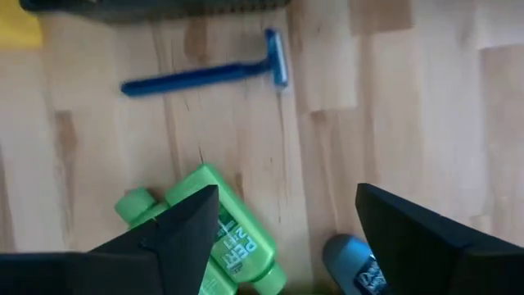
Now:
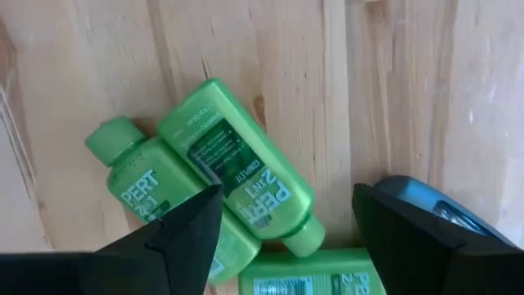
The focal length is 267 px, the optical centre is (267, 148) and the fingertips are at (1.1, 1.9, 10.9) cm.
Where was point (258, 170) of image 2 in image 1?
[233, 228]
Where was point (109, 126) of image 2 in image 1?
[132, 195]
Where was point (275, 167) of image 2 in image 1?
[246, 225]
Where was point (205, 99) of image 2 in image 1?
[198, 177]
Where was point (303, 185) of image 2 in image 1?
[268, 239]
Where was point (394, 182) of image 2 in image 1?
[340, 239]
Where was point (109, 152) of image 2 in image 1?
[130, 213]
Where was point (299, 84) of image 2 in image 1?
[266, 166]
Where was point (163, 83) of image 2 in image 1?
[171, 164]
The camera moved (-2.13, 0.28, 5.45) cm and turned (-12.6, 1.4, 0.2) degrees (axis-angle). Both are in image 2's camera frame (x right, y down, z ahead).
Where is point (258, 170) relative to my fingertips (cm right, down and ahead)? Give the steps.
In image 1: (233, 228)
Lens distortion: small
Corrected for the turn = (233, 228) rotated by (12.6, -1.4, -0.2) degrees = (228, 167)
Shift in x = 228 - 258 = -30 px
Pixels from centre = 228 - 267 = -39 px
Depth = (focal length * move right - pixels from centre * move ahead) / shift = (267 * (-2.13) - (-39) * 5.45) / (-30) = (-568.71 - (-212.55)) / (-30) = -356.16 / (-30) = 11.9 cm
Right of the camera = (x - centre x) * depth / focal length = (258 - 267) * 11.9 / 267 = -0.4 cm
Down from the camera = (y - centre y) * depth / focal length = (170 - 148) * 11.9 / 267 = 1.0 cm
Offset = (right, down, depth) - fingertips = (-0.4, 1.0, 11.9) - (1.1, 1.9, 10.9) = (-1.5, -0.9, 1.0) cm
Between the fingers? maybe
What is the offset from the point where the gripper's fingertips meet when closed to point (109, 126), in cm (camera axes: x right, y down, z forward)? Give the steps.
In image 1: (132, 195)
Lens distortion: small
Corrected for the turn = (132, 195) rotated by (12.6, -1.4, -0.2) degrees = (126, 136)
Shift in x = 126 - 109 = 17 px
Pixels from centre = 126 - 267 = -141 px
Depth = (focal length * move right - pixels from centre * move ahead) / shift = (267 * (-2.13) - (-141) * 5.45) / 17 = (-568.71 - (-768.45)) / 17 = 199.74 / 17 = 11.7 cm
Right of the camera = (x - centre x) * depth / focal length = (109 - 267) * 11.7 / 267 = -6.9 cm
Down from the camera = (y - centre y) * depth / focal length = (126 - 148) * 11.7 / 267 = -1.0 cm
Offset = (right, down, depth) - fingertips = (-6.9, -1.0, 11.7) - (1.1, 1.9, 10.9) = (-8.0, -2.9, 0.8) cm
Between the fingers? no
